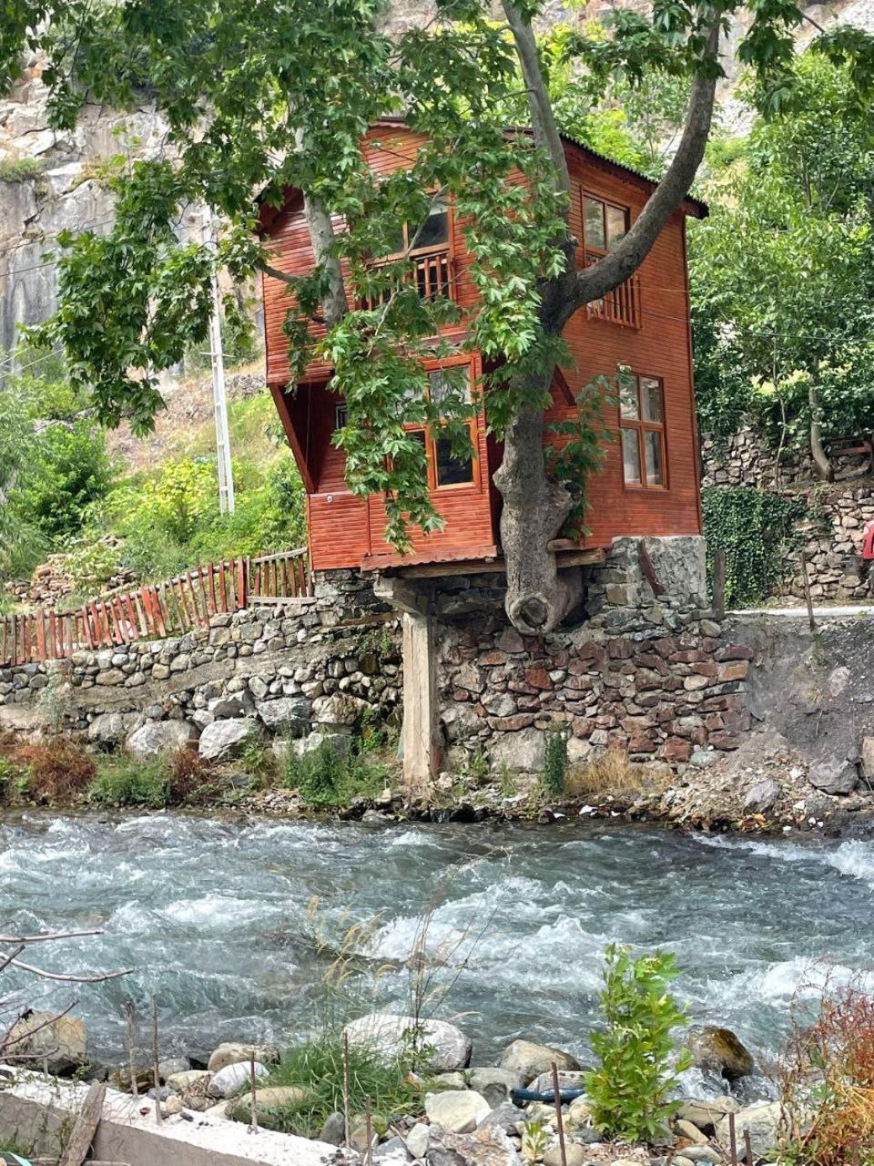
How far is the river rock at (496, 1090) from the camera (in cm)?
627.0
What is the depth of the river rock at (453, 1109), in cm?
555.9
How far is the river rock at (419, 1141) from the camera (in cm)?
513.7
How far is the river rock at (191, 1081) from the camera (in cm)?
644.9
